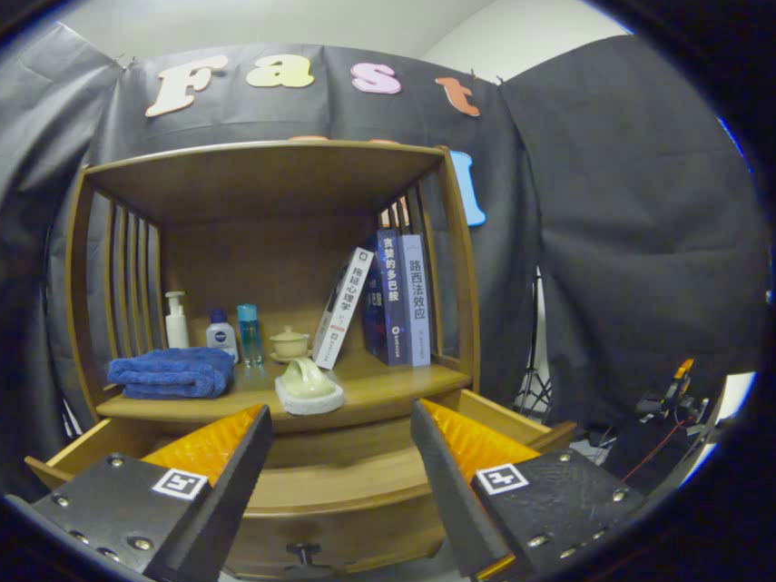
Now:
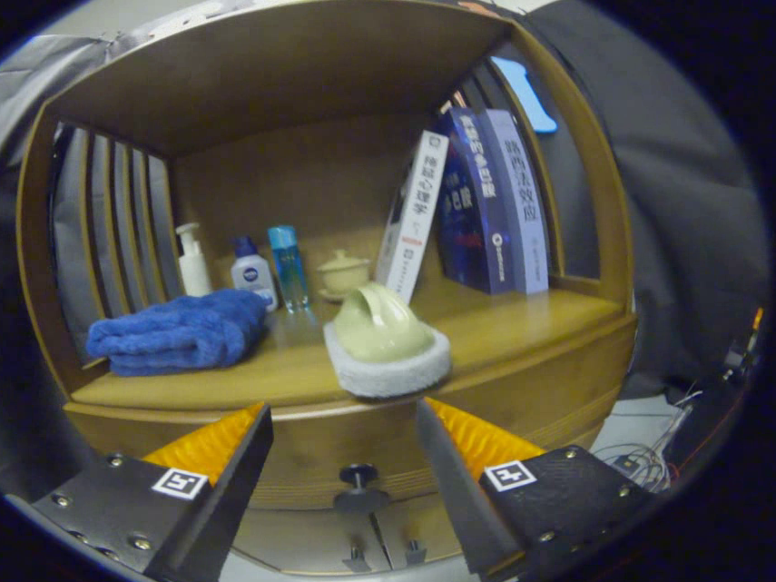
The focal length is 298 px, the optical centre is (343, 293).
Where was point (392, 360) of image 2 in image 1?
[311, 397]
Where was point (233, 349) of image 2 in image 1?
[218, 387]
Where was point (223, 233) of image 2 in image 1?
[200, 300]
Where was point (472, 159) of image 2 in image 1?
[385, 273]
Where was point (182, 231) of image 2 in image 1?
[171, 296]
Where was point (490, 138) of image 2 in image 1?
[401, 257]
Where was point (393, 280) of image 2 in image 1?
[322, 352]
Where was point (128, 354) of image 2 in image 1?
[143, 384]
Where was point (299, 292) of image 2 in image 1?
[256, 353]
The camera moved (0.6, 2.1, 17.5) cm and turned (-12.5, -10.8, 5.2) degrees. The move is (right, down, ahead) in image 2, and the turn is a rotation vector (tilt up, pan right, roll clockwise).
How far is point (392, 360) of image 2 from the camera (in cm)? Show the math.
Match in image 1: (311, 397)
Lens distortion: too large to triangulate
Estimated depth ≈ 16.5 cm
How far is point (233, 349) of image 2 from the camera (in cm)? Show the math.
Match in image 1: (218, 387)
Lens distortion: too large to triangulate
Estimated depth ≈ 23.9 cm
